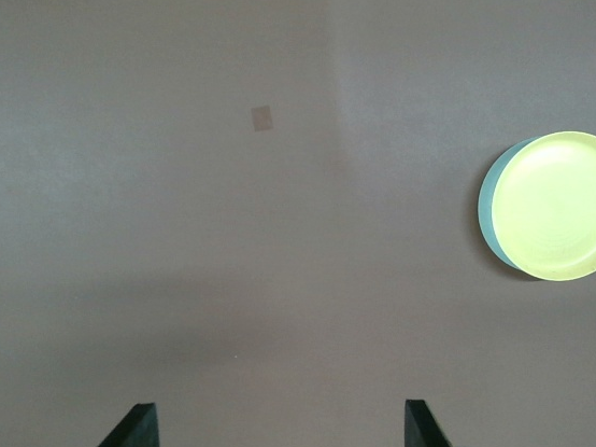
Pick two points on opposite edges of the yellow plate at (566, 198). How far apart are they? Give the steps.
True span ≈ 18.5 cm
Opposite edges: (564, 131), (564, 279)
Apparent span = 279 - 131 = 148 px
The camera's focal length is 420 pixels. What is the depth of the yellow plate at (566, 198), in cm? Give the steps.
Distance from the camera = focal length · true span / apparent span = 420 · 18.5 / 148 = 52.5 cm
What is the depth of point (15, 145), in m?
0.528
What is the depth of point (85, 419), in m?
0.577
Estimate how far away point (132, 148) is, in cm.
53.0
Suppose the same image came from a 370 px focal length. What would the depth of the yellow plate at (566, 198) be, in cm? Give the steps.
Distance from the camera = focal length · true span / apparent span = 370 · 18.5 / 148 = 46.2 cm
